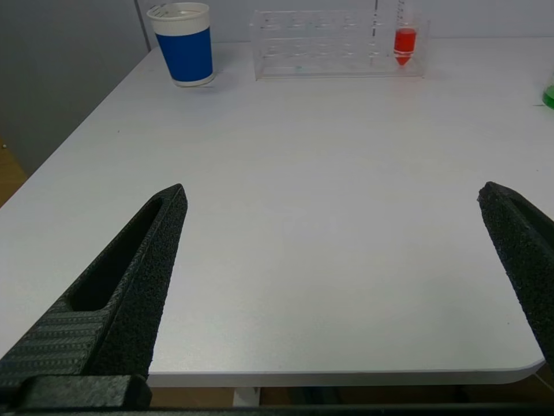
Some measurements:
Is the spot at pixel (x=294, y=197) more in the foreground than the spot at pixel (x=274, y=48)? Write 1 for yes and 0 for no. 1
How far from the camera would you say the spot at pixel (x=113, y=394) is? 6.0 cm
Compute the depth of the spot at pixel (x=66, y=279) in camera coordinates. 28.5 cm
